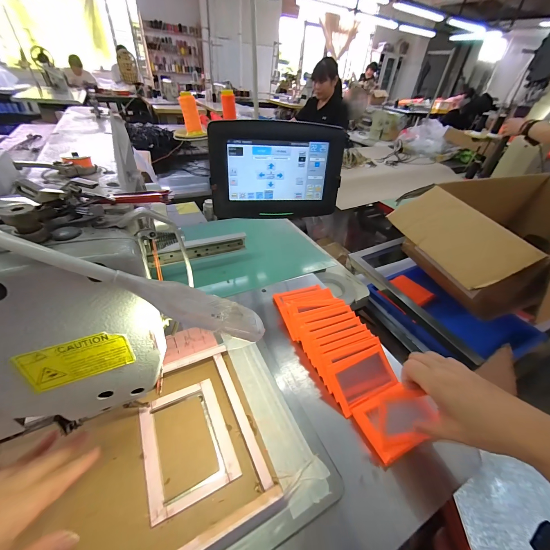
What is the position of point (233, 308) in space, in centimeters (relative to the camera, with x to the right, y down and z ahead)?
(-3.4, 2.7, 20.8)

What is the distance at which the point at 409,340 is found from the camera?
67.5cm

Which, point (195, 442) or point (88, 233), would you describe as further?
point (195, 442)

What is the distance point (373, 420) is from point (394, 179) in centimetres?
141.2

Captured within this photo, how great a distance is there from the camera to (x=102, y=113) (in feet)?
1.639

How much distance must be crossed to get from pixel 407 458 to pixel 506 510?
15.7 cm

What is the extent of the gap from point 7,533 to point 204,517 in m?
0.154

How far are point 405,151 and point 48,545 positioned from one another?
7.113 ft

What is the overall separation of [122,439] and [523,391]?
189.8 cm

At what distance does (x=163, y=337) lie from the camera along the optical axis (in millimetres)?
210

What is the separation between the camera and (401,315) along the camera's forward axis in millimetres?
693

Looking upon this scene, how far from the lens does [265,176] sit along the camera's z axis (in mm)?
392

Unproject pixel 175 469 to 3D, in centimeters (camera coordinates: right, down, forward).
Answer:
(-11.0, 21.6, 28.2)

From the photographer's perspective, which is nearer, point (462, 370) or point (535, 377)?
point (462, 370)

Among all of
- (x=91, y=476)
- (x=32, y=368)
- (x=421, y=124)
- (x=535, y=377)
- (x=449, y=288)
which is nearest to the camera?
(x=32, y=368)

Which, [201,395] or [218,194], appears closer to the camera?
[201,395]

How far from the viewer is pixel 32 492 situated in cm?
19.8

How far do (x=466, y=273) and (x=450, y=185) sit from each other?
28.66 inches

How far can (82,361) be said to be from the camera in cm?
17.9

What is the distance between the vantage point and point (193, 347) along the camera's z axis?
407 millimetres

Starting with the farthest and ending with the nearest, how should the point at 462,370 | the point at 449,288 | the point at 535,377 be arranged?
1. the point at 535,377
2. the point at 449,288
3. the point at 462,370

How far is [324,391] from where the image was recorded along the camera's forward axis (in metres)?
0.377

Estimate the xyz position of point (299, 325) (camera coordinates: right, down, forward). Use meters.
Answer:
(0.041, 0.083, 0.418)
